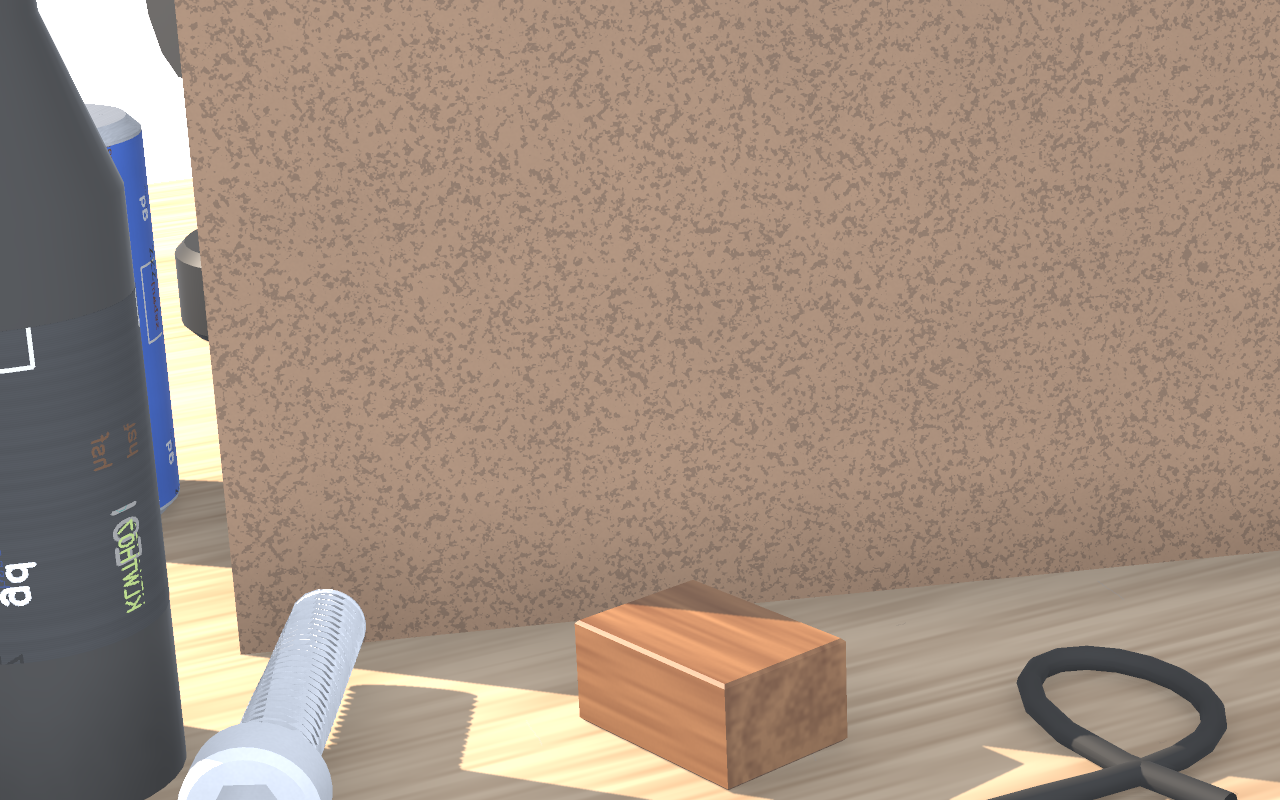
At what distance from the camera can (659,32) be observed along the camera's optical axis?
587 millimetres

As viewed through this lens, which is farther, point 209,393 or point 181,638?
point 209,393

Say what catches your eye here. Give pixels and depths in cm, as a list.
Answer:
- bolt (286,711): 52.4 cm

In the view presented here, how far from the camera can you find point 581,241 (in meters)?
0.60

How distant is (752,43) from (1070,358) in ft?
0.40

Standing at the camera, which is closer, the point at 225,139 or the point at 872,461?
the point at 225,139

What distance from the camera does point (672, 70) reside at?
0.59 metres

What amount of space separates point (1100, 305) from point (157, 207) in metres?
0.64

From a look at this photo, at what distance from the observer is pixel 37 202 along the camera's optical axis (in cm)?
49.3

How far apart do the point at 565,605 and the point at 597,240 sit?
3.92 inches

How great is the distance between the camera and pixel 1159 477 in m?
0.64

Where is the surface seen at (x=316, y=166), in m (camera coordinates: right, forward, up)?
(-0.080, 0.583, 0.058)

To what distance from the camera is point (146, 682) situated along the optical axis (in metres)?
0.54

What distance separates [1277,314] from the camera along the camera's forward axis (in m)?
0.64

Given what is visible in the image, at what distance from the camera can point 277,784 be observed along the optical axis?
0.49 meters

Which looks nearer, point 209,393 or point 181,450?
point 181,450

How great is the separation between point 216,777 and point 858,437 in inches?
8.28

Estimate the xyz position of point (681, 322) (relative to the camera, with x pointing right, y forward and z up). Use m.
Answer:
(0.011, 0.610, 0.020)
